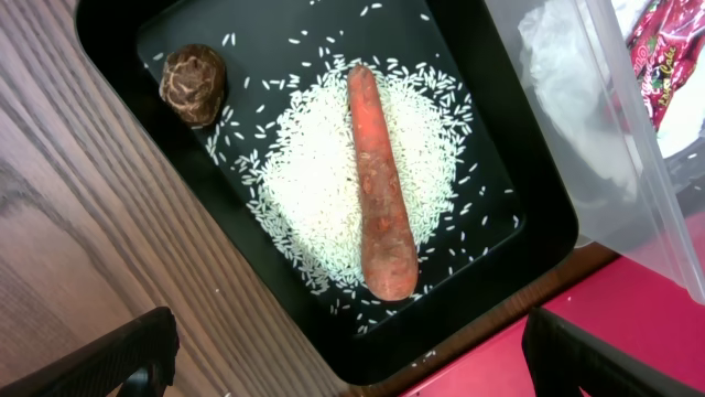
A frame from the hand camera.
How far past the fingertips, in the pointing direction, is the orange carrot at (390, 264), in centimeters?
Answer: about 10.8 centimeters
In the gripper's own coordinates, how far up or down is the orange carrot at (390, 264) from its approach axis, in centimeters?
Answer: down by 5.9 centimeters
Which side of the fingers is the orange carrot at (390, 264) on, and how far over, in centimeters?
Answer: right by 2.3 centimeters
